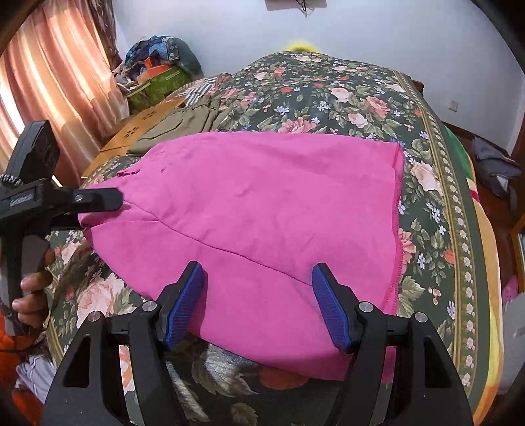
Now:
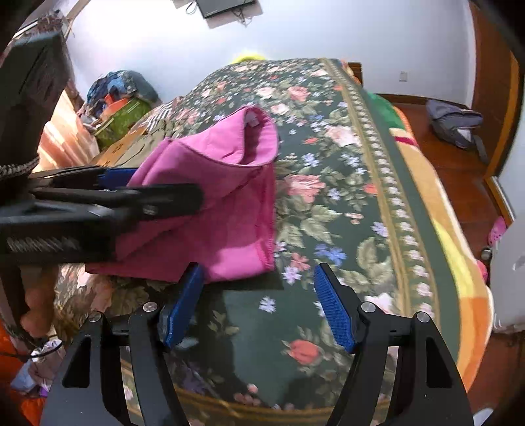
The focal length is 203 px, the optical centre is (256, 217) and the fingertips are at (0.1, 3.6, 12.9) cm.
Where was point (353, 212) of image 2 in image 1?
[434, 287]
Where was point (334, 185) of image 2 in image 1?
[422, 248]
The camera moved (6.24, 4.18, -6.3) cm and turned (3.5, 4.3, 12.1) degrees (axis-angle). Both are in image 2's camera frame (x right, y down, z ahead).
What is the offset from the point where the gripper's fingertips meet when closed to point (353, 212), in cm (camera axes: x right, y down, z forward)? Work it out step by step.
Match in image 1: (434, 287)
Lens distortion: too large to triangulate
Estimated depth ≈ 19.4 cm
Right of the camera ≈ 10.0 cm
Down from the camera ≈ -0.5 cm
From the fingertips = (right, down, depth) - fingertips = (10.0, -0.5, 19.4) - (0.1, 3.6, 12.9) = (9.9, -4.1, 6.5) cm
Between the fingers? no
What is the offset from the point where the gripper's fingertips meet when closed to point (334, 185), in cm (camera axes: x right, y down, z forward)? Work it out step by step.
Match in image 1: (422, 248)
Lens distortion: too large to triangulate
Estimated depth ≈ 21.9 cm
Right of the camera ≈ 8.9 cm
Down from the camera ≈ -3.7 cm
From the fingertips = (right, down, depth) - fingertips = (8.9, -3.7, 21.9) - (0.1, 3.6, 12.9) = (8.8, -7.3, 9.0) cm
Between the fingers? no
